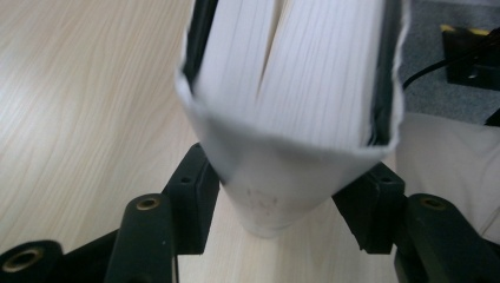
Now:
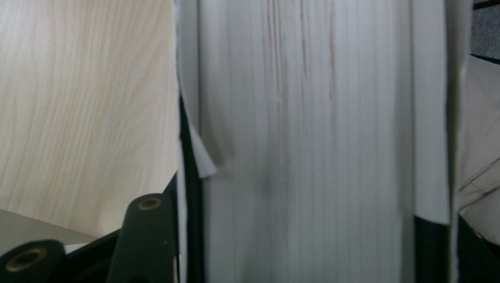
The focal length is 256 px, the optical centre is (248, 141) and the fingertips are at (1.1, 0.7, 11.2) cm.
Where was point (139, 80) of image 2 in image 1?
[155, 131]
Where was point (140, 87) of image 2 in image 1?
[155, 137]
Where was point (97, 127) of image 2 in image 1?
[108, 174]
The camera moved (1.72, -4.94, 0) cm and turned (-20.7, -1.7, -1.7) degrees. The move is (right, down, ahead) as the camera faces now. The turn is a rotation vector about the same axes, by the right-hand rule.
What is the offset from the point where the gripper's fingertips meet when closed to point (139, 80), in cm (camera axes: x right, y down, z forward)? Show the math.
Same point in image 1: (155, 131)
Lens distortion: small
With the camera's turn undone = (155, 131) rotated by (20.7, 1.7, 1.7) degrees = (158, 30)
Shift in y = 30 - 80 = -50 px
Pixels from centre = 30 - 141 = -111 px
Depth = (focal length * move down - pixels from centre * move ahead) / shift = (256 * (-4.94) - (-111) * 0) / (-50) = (-1264.64 - 0) / (-50) = -1264.64 / (-50) = 25.3 cm
Right of the camera = (x - centre x) * depth / focal length = (139 - 248) * 25.3 / 256 = -10.8 cm
Down from the camera = (y - centre y) * depth / focal length = (80 - 141) * 25.3 / 256 = -6.0 cm
From the fingertips = (right, down, depth) - fingertips = (-10.8, -6.0, 25.3) - (1.1, 0.7, 11.2) = (-11.9, -6.7, 14.1) cm
Between the fingers? no
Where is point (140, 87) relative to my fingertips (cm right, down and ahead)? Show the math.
Same point in image 1: (155, 137)
Lens distortion: small
With the camera's turn undone = (155, 137) rotated by (20.7, 1.7, 1.7) degrees = (158, 37)
Shift in y = 37 - 87 = -50 px
Pixels from centre = 37 - 141 = -104 px
Depth = (focal length * move down - pixels from centre * move ahead) / shift = (256 * (-4.94) - (-104) * 0) / (-50) = (-1264.64 - 0) / (-50) = -1264.64 / (-50) = 25.3 cm
Right of the camera = (x - centre x) * depth / focal length = (140 - 248) * 25.3 / 256 = -10.7 cm
Down from the camera = (y - centre y) * depth / focal length = (87 - 141) * 25.3 / 256 = -5.3 cm
From the fingertips = (right, down, depth) - fingertips = (-10.7, -5.3, 25.3) - (1.1, 0.7, 11.2) = (-11.8, -6.0, 14.1) cm
Between the fingers? no
